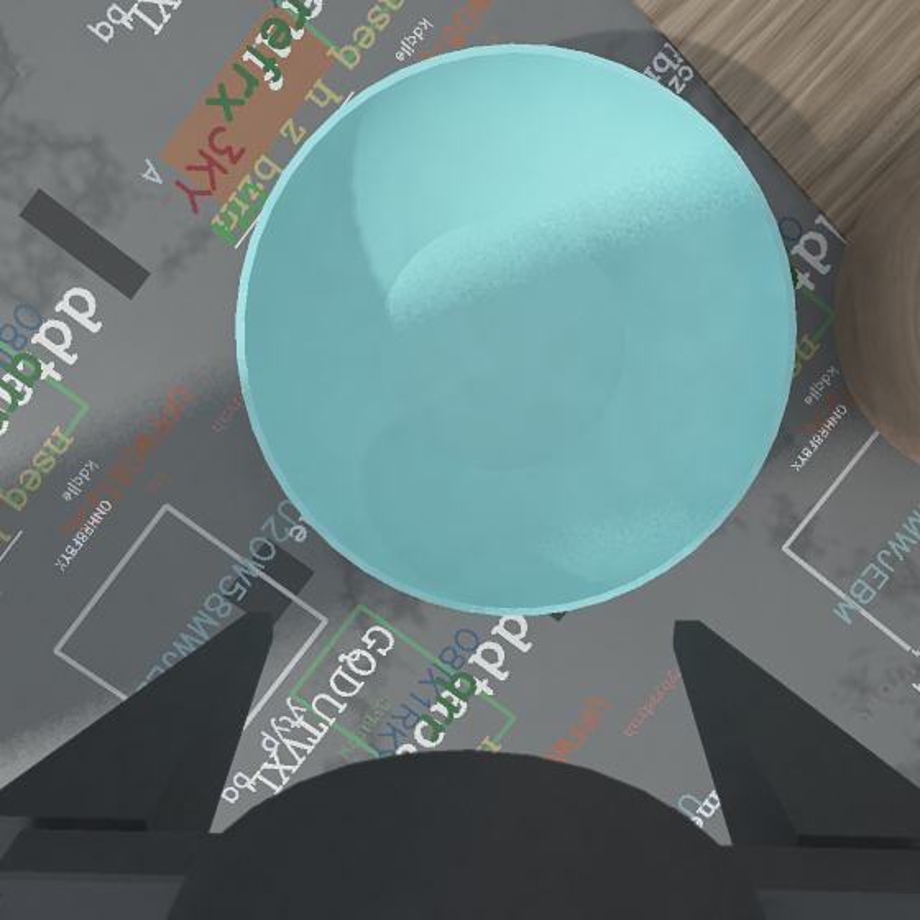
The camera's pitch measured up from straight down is 7 deg.
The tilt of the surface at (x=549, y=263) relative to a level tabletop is 0 deg.
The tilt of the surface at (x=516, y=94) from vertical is 30 deg.
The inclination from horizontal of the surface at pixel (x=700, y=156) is 72 deg.
